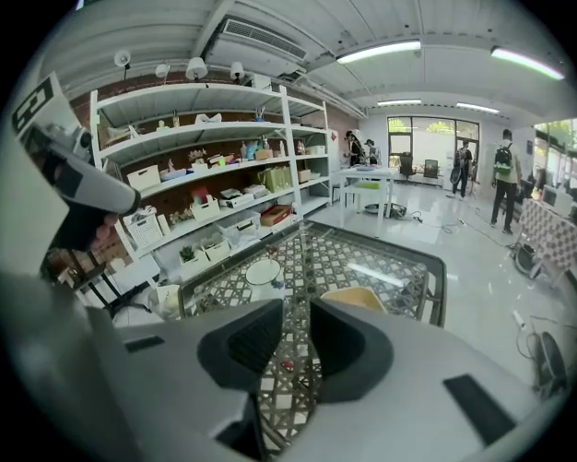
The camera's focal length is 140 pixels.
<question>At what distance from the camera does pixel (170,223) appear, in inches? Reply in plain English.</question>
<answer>Close to 50.4 inches.</answer>
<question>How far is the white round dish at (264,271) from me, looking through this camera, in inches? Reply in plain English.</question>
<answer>Its depth is about 11.9 inches.</answer>
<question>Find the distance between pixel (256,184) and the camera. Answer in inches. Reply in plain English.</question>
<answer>71.1 inches from the camera.</answer>
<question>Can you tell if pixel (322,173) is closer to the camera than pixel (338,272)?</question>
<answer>No.</answer>
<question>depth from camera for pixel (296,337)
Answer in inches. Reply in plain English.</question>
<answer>Pixel (296,337) sits about 9.3 inches away.</answer>
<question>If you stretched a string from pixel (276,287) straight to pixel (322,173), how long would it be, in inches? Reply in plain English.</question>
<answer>Around 107.2 inches.</answer>
